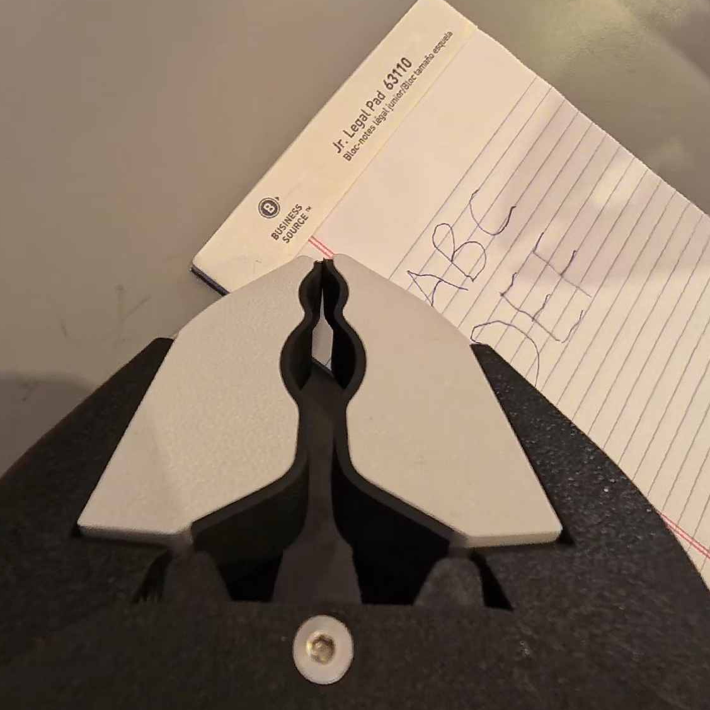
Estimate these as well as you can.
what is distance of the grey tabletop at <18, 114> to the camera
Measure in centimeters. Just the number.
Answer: 12.9
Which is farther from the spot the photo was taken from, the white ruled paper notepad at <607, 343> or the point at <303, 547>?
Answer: white ruled paper notepad at <607, 343>
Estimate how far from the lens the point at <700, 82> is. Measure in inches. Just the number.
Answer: 7.6
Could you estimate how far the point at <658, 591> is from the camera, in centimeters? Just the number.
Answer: 6.4
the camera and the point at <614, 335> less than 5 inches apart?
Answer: No.
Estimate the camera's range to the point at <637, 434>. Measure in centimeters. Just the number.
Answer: 17.1
